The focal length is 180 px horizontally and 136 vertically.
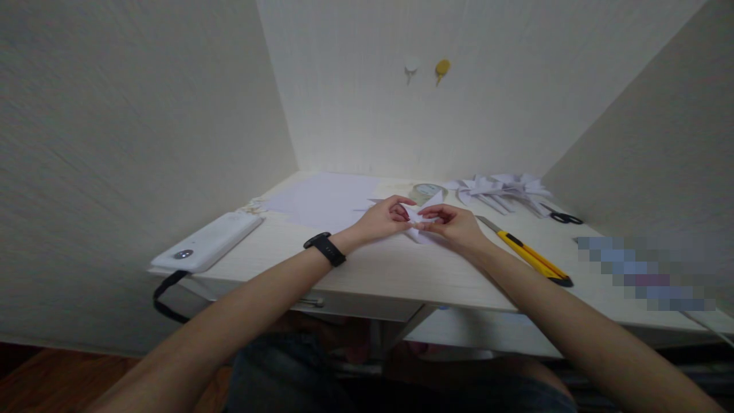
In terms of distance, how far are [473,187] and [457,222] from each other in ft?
0.996

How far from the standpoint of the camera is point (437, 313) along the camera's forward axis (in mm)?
499

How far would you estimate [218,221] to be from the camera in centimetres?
31.7

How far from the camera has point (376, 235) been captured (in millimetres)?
266

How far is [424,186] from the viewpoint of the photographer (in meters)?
0.497

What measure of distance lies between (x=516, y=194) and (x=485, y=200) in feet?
0.279

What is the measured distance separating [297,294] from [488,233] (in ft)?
1.262

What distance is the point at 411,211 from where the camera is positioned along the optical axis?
0.333 m

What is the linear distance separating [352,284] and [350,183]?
40.4 cm

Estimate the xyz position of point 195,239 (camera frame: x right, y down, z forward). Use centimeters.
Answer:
(-27.6, 6.6, 28.0)

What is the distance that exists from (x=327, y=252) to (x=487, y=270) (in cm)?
23.7

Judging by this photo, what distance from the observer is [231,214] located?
33.8 centimetres

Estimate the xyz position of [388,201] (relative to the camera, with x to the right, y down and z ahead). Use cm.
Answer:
(2.4, -1.4, 30.5)

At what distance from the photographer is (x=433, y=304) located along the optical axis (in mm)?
263

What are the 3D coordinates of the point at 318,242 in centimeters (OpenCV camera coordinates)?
(-7.8, 6.4, 25.1)

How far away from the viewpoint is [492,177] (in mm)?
534

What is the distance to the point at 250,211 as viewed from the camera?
1.275 feet
